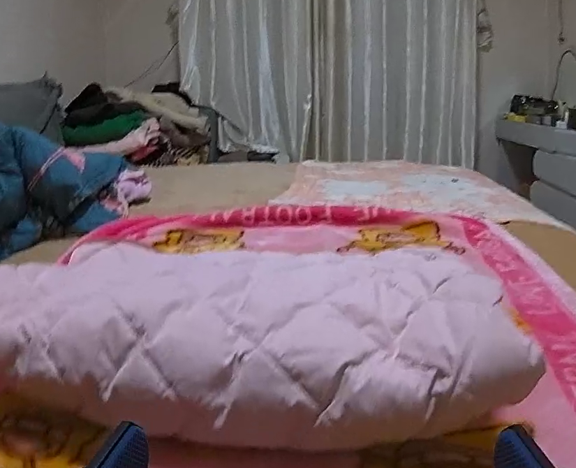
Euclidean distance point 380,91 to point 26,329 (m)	2.9
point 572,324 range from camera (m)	0.5
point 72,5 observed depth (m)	2.5
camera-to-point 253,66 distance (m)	2.9
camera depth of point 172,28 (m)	2.9
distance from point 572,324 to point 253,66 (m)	2.8
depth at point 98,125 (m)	2.2
